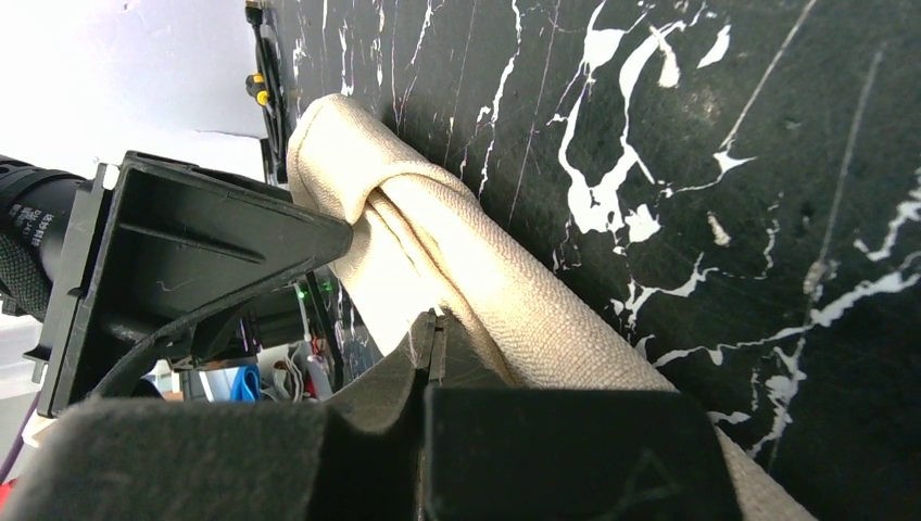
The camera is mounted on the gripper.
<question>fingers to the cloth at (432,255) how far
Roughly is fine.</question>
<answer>0.02 meters</answer>
